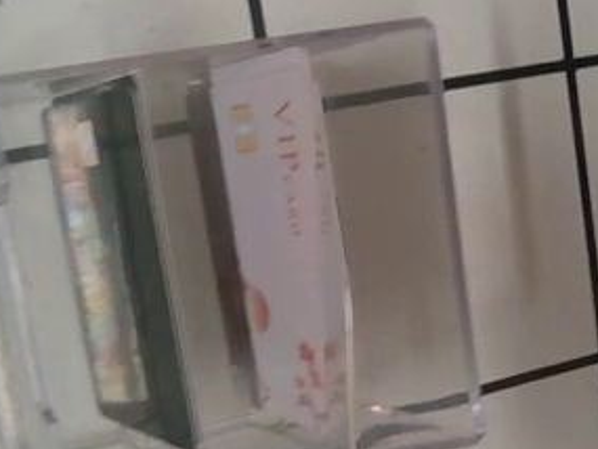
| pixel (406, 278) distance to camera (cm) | 26.0 |
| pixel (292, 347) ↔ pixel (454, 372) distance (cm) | 7.4 |
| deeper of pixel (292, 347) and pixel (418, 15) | pixel (418, 15) |
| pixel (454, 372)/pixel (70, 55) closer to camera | pixel (70, 55) |
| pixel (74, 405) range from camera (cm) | 23.7 |
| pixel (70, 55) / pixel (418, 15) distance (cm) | 10.4 |
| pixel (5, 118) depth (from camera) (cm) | 22.7 |
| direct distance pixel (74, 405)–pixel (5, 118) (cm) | 8.2 |
